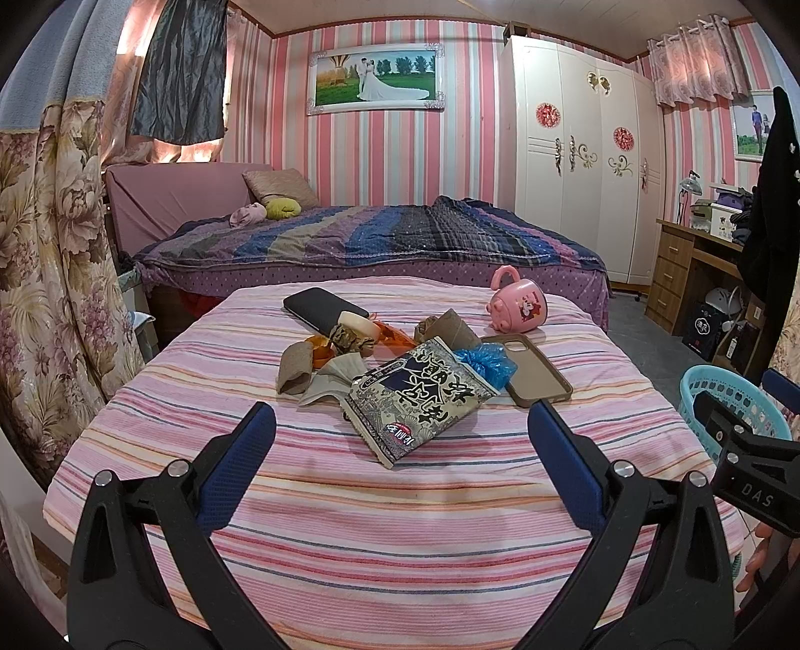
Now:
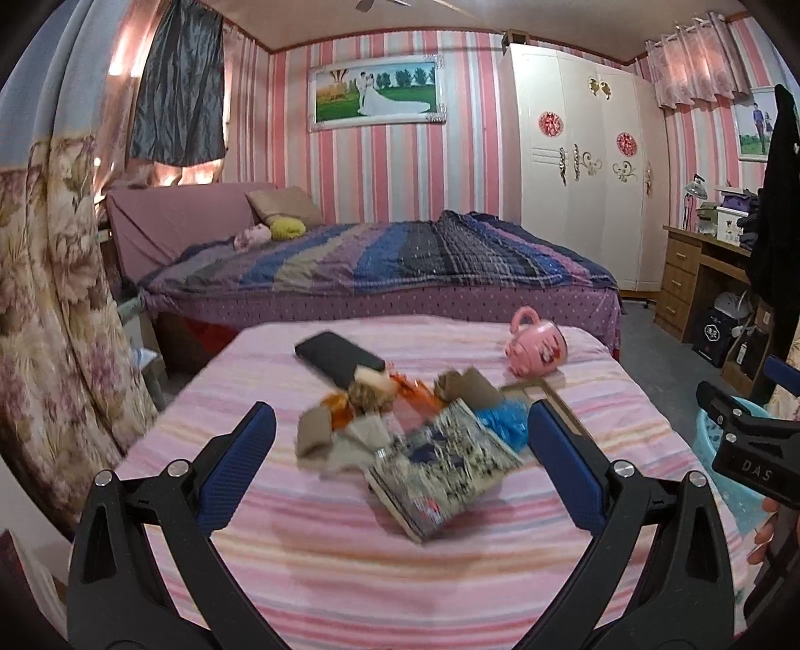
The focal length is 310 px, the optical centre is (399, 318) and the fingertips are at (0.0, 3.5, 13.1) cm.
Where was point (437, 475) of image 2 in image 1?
[410, 400]
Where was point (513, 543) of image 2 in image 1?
[490, 475]
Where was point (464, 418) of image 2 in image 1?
[440, 351]
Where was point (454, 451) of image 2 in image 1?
[428, 377]
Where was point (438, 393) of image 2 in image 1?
[418, 338]
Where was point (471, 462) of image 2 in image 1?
[445, 388]
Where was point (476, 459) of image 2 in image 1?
[450, 386]
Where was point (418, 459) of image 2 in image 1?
[393, 386]
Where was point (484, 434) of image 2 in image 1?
[459, 365]
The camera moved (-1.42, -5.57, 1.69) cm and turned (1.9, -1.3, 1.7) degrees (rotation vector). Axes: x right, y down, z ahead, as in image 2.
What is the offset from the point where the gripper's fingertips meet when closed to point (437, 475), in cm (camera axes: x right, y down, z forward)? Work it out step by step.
Match in image 1: (410, 400)
Lens distortion: too large to triangulate
Depth by eye ≈ 23.9 cm
Right of the camera ≈ 3.2 cm
Down from the camera ≈ 13.5 cm
Offset = (right, down, depth) − fingertips = (3.2, 13.5, 23.9) − (0.0, 3.5, 13.1) = (3.2, 10.0, 10.8) cm
Between the fingers? no
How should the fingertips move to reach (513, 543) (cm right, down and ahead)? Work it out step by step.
Match in image 1: (490, 475)
Lens distortion: too large to triangulate
Depth by eye ≈ 19.2 cm
Right of the camera ≈ 9.4 cm
Down from the camera ≈ 18.6 cm
Offset = (right, down, depth) − fingertips = (9.4, 18.6, 19.2) − (0.0, 3.5, 13.1) = (9.4, 15.1, 6.1) cm
Between the fingers? no
